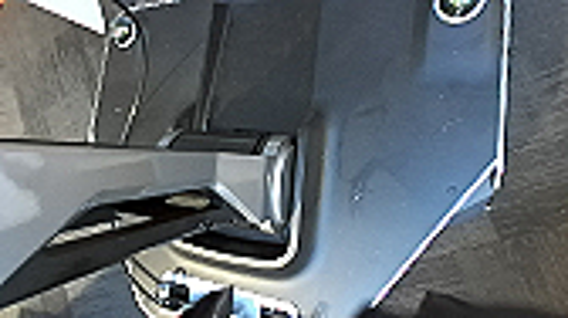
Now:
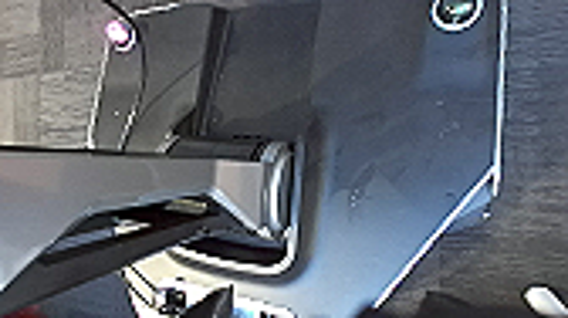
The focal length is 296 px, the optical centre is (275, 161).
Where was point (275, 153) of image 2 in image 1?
[278, 147]
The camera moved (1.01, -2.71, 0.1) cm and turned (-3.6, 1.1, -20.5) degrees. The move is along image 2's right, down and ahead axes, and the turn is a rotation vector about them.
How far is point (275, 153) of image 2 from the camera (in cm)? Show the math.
Same point in image 1: (278, 147)
Lens distortion: small
Without the rotation = (278, 147) rotated by (3.6, -1.1, 20.5) degrees = (280, 130)
Parallax in y = 130 - 153 = -23 px
Pixels from centre = 130 - 161 = -31 px
Depth = (focal length * move down - pixels from centre * move ahead) / parallax = (296 * (-2.71) - (-31) * 0.1) / (-23) = (-802.16 - (-3.1)) / (-23) = -799.06 / (-23) = 34.7 cm
